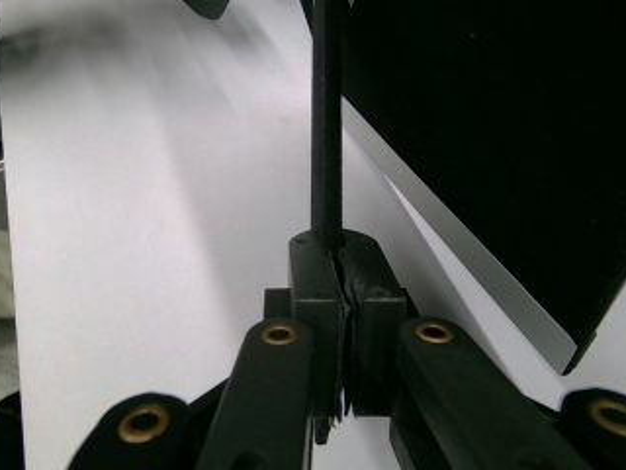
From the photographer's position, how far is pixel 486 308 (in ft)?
0.554

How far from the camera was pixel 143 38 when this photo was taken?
0.289 meters

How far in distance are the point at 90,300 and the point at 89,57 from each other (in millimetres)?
187

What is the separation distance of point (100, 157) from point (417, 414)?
0.769ft

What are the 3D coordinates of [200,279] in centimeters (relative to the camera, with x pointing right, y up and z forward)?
(-5.2, -2.0, 19.5)

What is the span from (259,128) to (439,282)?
126mm

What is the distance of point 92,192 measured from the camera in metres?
0.231

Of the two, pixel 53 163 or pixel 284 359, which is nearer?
pixel 284 359

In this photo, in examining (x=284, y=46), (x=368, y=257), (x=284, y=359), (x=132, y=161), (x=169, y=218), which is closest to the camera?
(x=284, y=359)

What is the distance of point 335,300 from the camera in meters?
0.079

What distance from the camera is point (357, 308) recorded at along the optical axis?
8.1 cm

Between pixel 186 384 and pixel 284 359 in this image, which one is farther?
pixel 186 384

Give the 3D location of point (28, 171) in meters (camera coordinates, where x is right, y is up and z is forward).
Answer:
(-0.173, 0.039, 0.248)

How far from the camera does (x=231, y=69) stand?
260 millimetres

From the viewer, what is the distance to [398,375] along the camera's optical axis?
7.9cm

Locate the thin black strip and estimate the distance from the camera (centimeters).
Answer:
[325,118], 10.3 centimeters

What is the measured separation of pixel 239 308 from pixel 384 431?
7.6 centimetres

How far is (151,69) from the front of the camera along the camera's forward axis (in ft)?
0.893
